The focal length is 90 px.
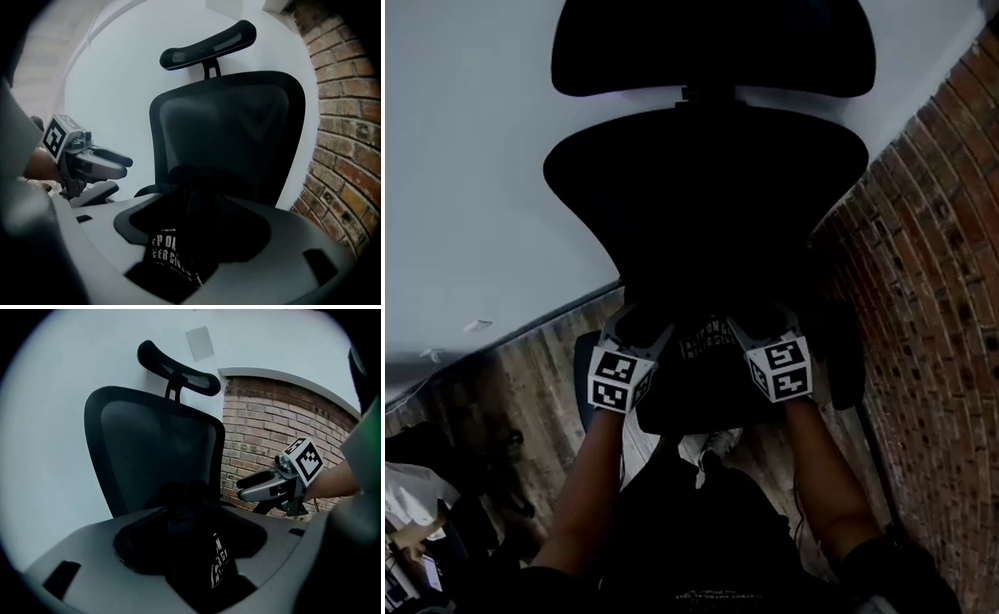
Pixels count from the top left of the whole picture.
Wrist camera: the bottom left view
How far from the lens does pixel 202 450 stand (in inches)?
16.59

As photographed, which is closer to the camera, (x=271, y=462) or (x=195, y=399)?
(x=195, y=399)

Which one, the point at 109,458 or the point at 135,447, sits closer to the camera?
the point at 109,458

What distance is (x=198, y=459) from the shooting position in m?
0.411

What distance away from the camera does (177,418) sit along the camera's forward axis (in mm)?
324

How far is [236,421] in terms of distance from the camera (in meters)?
0.574

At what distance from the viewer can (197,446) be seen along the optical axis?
39.9 cm

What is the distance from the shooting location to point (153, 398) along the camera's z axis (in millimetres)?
239

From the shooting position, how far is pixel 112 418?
0.177m

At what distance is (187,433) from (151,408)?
0.540ft

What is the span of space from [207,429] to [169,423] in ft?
0.640

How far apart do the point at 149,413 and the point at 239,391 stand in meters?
0.672

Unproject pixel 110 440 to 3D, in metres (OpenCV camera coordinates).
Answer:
(-0.209, -0.058, 0.185)

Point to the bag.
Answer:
(202, 559)

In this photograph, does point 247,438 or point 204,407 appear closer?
point 204,407

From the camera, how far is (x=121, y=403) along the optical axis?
18.5 cm

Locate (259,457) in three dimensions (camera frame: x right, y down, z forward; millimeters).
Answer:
(470, -37, 532)

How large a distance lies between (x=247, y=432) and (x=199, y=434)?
39.3 centimetres
